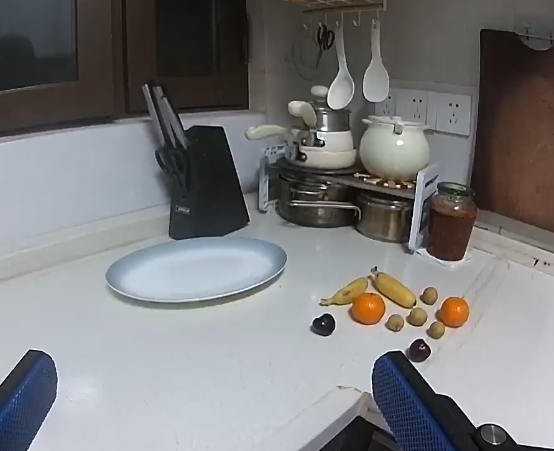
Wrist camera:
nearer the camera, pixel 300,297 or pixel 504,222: pixel 300,297
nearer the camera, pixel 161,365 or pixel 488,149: pixel 161,365
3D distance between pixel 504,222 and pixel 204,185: 26.3 inches
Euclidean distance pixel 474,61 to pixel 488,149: 7.8 inches
